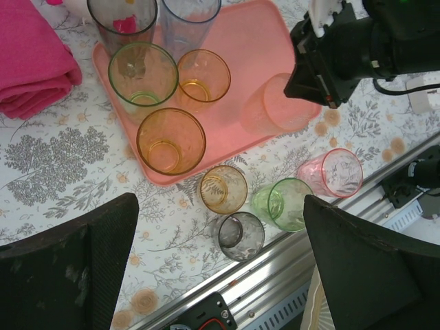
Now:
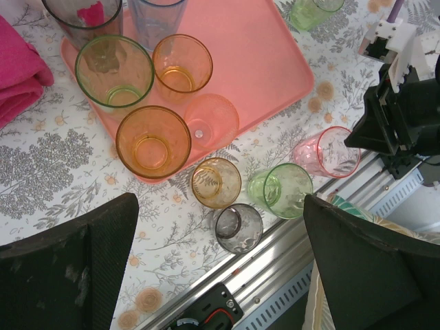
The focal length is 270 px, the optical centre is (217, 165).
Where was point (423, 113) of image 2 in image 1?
moved
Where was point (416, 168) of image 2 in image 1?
[416, 199]
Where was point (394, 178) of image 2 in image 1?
[394, 207]
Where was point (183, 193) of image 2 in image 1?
[190, 199]
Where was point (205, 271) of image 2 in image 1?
[202, 279]
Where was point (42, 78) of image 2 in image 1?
[72, 76]
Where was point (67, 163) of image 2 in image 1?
[83, 158]
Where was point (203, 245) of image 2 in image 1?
[204, 252]
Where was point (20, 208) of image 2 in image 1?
[33, 196]
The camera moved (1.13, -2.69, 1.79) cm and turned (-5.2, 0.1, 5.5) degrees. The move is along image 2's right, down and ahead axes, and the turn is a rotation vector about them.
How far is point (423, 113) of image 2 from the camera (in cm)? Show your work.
Same point in image 1: it moved, so can't triangulate
Depth by eye ~ 31.2 cm
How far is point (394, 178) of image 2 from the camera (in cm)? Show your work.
Same point in image 1: (394, 207)
Lens distortion: small
Without the rotation = (394, 207) rotated by (5.2, -0.1, -5.5) degrees = (394, 165)
Shift in y = 165 - 178 = -13 px
Pixels from centre = 165 - 165 = 0 px
Depth = (focal length * move down - pixels from centre * move ahead) / shift = (270 * (-2.69) - 0 * 1.79) / (-13) = (-726.3 - 0) / (-13) = -726.3 / (-13) = 55.9 cm
